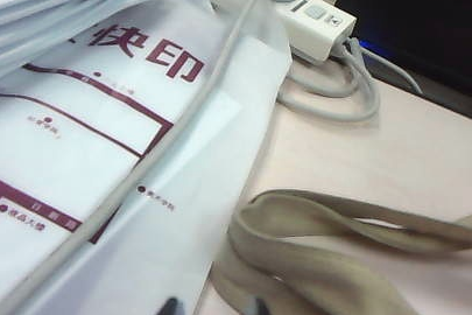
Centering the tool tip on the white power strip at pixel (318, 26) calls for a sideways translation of 5.1 cm right.
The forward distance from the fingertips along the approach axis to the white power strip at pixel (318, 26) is 37.7 cm.
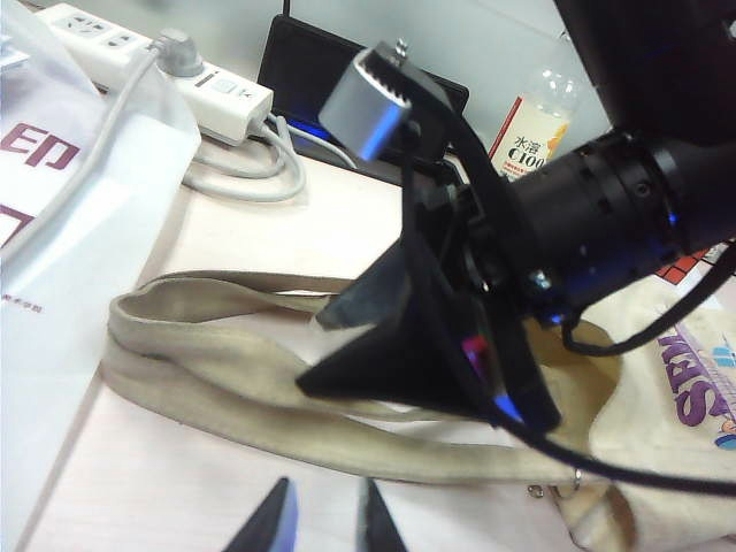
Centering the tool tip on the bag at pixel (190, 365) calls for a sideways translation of 7.3 cm left.
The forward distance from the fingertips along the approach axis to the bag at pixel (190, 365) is 11.4 cm.
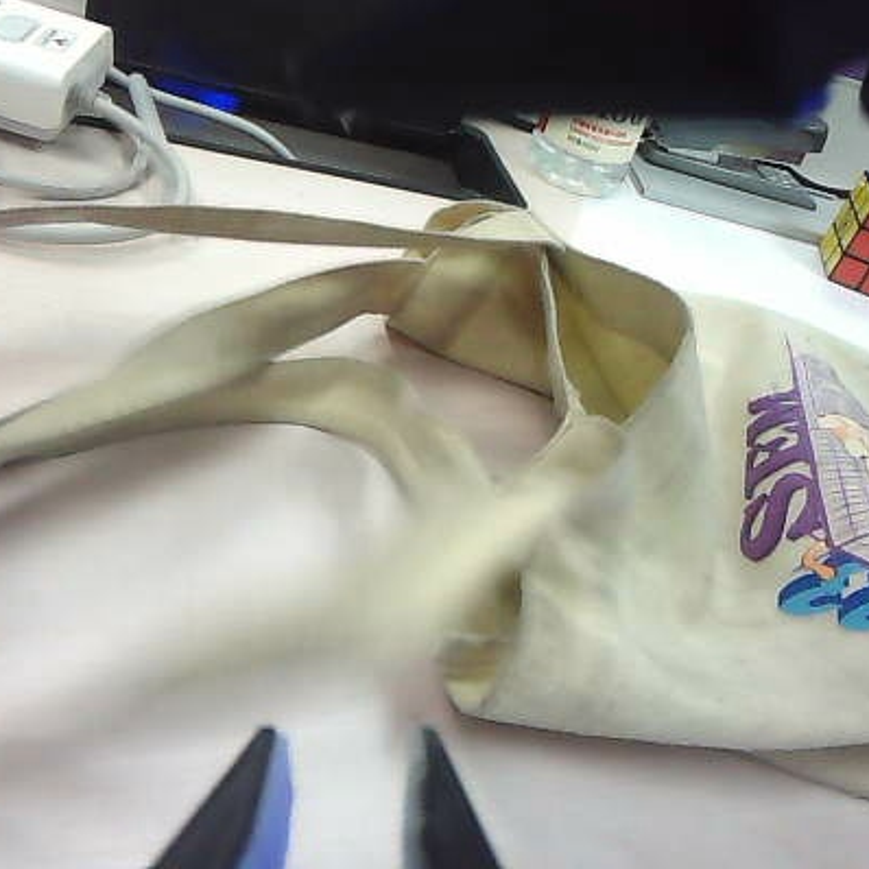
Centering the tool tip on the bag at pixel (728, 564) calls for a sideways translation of 10.3 cm right.
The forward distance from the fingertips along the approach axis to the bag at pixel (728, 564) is 19.4 cm.
